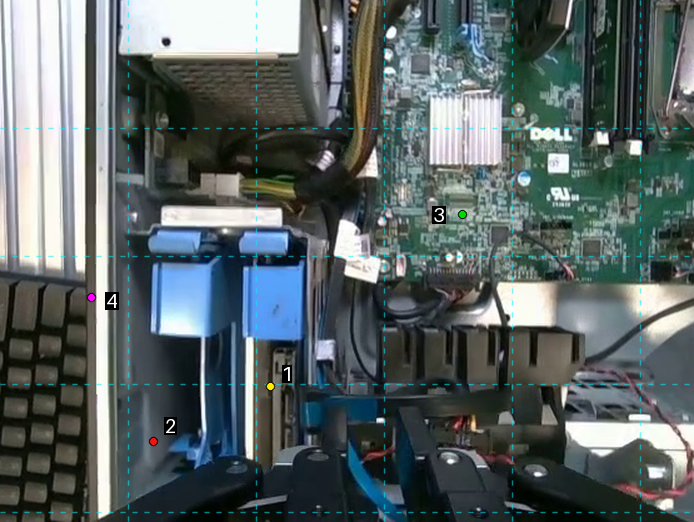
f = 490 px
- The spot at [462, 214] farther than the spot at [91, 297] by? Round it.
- 15 cm.
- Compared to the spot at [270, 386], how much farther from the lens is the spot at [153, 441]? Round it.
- 3 cm.
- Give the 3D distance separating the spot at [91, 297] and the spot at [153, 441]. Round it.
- 8 cm.
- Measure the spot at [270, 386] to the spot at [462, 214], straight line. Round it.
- 18 cm.
